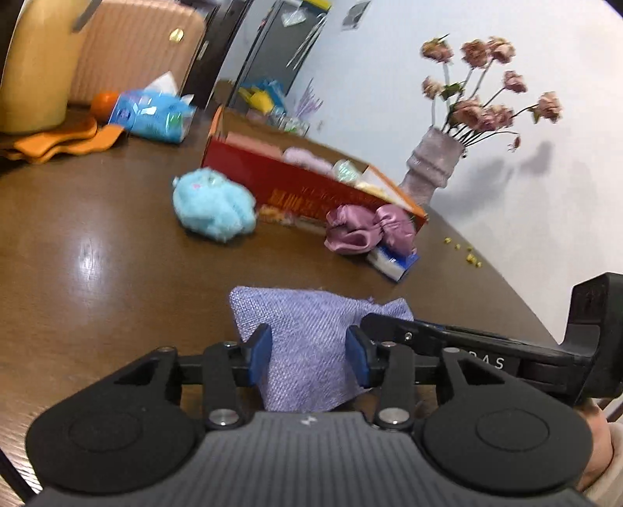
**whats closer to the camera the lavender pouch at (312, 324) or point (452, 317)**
The lavender pouch at (312, 324).

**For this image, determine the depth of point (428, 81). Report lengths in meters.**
About 0.655 meters.

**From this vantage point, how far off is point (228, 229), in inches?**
About 10.0 inches.

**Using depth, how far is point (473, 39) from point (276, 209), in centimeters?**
About 123.9 centimeters.

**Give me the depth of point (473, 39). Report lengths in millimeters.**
About 819 millimeters.

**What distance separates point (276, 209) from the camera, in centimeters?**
About 34.4 centimeters.

